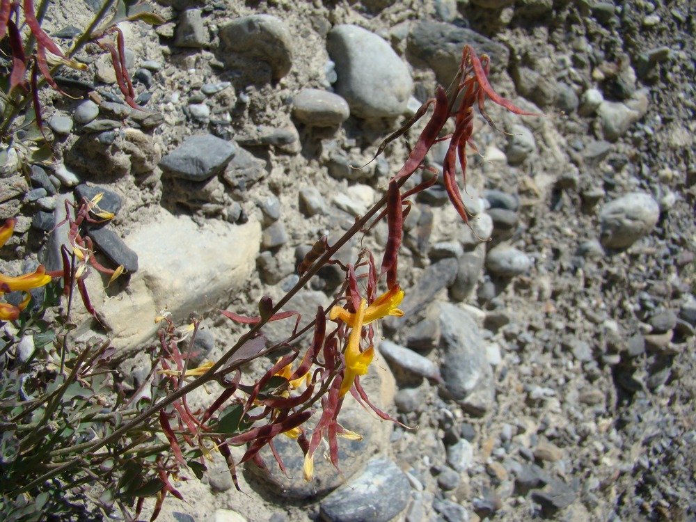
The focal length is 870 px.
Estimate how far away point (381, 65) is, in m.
0.315
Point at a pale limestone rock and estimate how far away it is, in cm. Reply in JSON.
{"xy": [175, 274], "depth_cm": 26.2}
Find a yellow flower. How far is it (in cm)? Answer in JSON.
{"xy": [354, 351], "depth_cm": 16.9}
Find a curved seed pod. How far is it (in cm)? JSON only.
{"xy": [392, 233], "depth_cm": 17.4}
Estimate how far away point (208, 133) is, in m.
0.279
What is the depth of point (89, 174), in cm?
25.3
